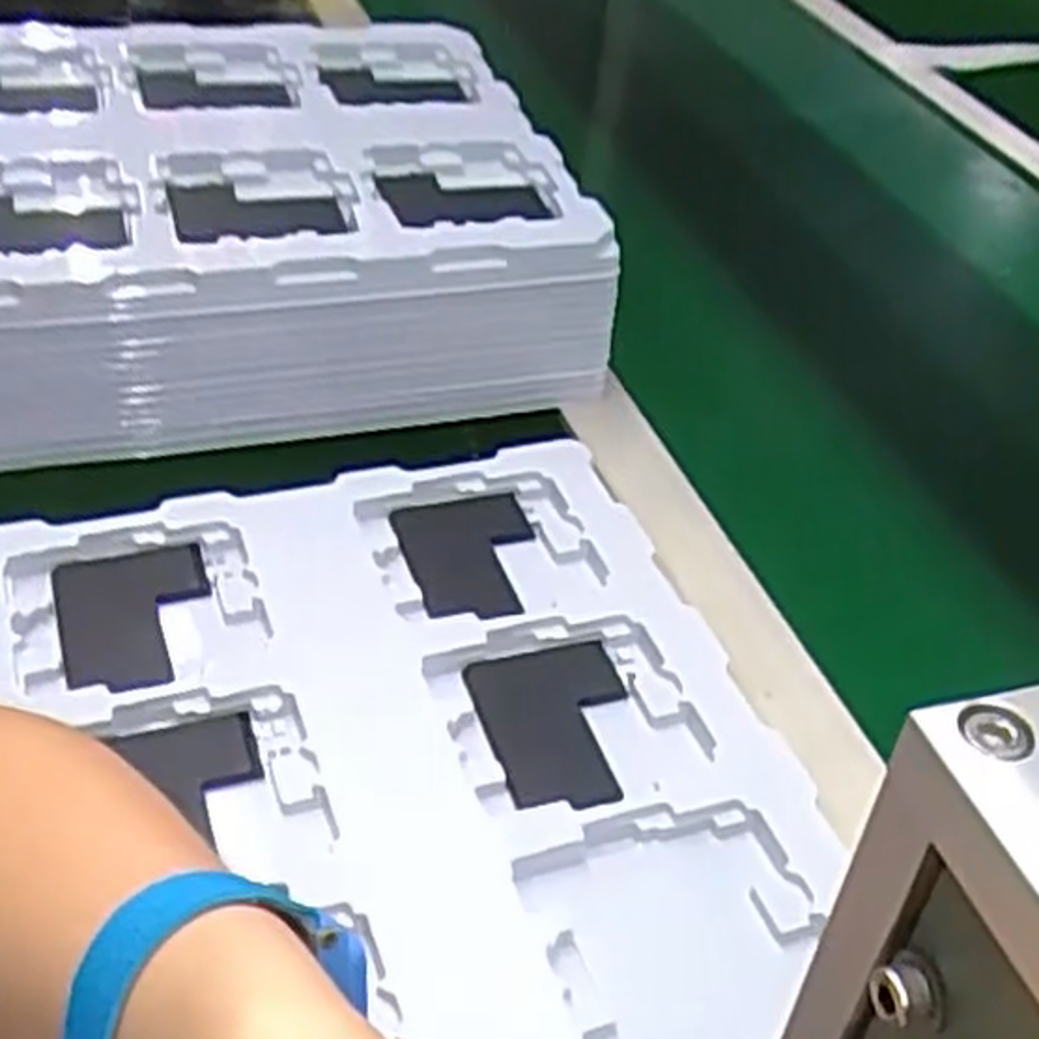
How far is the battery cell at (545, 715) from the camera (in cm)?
48.1
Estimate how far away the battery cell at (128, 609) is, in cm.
50.1
